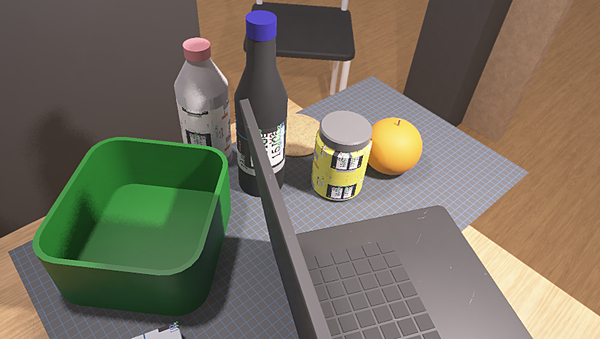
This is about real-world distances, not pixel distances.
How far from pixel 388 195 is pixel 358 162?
0.089 metres

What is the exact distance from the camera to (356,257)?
1.616 feet

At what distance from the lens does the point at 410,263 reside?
49.2 centimetres

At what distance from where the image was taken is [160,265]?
480mm

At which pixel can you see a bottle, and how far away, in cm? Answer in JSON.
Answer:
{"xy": [262, 100], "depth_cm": 46.0}

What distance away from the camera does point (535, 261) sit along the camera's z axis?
1.612 meters

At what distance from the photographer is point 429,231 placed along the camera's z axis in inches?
20.74

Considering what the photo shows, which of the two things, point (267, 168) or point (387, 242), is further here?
point (387, 242)

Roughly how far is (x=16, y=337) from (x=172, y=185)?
227 millimetres

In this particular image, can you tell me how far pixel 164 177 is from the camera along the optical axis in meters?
0.549

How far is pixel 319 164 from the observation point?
1.752 ft

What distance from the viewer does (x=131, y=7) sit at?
0.735 metres

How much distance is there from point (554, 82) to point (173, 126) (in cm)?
236.3

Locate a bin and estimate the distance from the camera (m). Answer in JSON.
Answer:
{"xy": [139, 227], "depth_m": 0.515}

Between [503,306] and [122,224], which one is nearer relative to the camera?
[503,306]

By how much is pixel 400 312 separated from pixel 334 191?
16.8 centimetres

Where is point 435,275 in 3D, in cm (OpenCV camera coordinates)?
(15.1, 11.8, 48.4)

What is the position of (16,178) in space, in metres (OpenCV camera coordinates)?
(-0.496, 0.015, 0.762)

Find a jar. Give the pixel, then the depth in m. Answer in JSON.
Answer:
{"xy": [341, 155], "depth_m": 0.506}

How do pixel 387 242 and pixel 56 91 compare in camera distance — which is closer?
pixel 387 242
